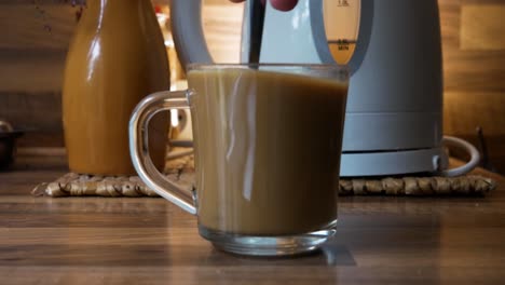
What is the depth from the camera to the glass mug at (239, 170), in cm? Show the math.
Edges: (129, 153), (341, 153)
Actual span across the view ≈ 15.2 cm
Apparent span = 341 - 129 = 212 px
Focal length ≈ 610 px
Depth = focal length · actual span / apparent span = 610 · 15.2 / 212 = 43.7 cm
